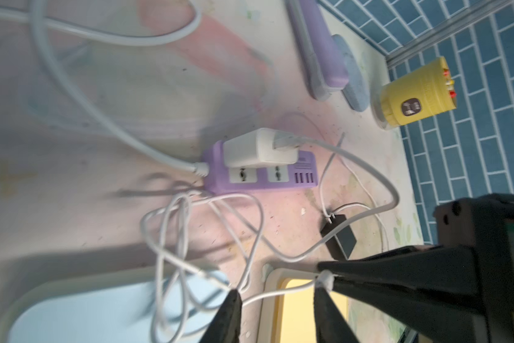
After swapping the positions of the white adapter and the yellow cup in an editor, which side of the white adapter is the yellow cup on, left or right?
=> Left.
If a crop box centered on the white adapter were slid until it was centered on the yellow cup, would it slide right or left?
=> Right.
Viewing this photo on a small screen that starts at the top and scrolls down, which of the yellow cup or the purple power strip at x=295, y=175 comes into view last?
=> The purple power strip.
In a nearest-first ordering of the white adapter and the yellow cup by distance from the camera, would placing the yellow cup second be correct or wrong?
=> Correct.
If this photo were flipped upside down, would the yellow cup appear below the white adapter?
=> Yes.
